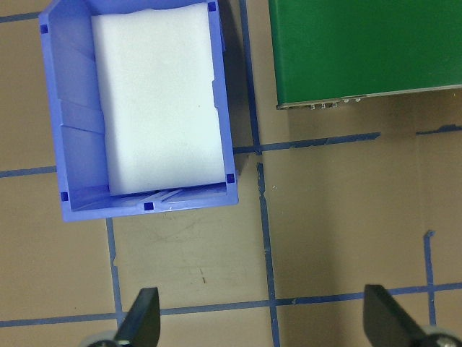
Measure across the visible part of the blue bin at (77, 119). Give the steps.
Real span ≈ 20.2 cm
Edge pixels: (50, 112), (225, 94)
Span in pixels = √((225 − 50)² + (112 − 94)²) = 176 px
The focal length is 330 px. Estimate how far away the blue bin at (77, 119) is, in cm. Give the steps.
Distance from the camera = focal length × real span / span in pixels = 330 × 20.2 / 176 = 37.9 cm
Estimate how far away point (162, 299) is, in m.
0.53
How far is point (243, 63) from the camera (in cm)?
50.0
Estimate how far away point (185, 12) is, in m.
0.48
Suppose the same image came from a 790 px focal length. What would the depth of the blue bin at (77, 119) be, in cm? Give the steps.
Distance from the camera = focal length × real span / span in pixels = 790 × 20.2 / 176 = 90.7 cm
